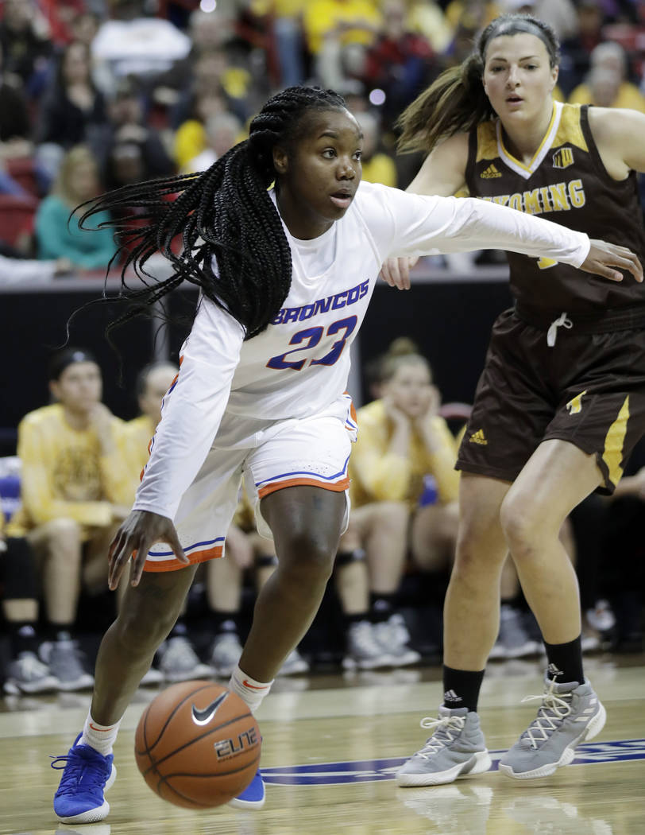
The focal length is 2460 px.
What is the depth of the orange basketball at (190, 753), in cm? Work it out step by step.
Edge pixels: (198, 680), (198, 810)
Physical span ≈ 29.8 cm
Span in pixels = 810 - 680 = 130 px
Depth = focal length · physical span / span in pixels = 2460 · 29.8 / 130 = 563.9 cm
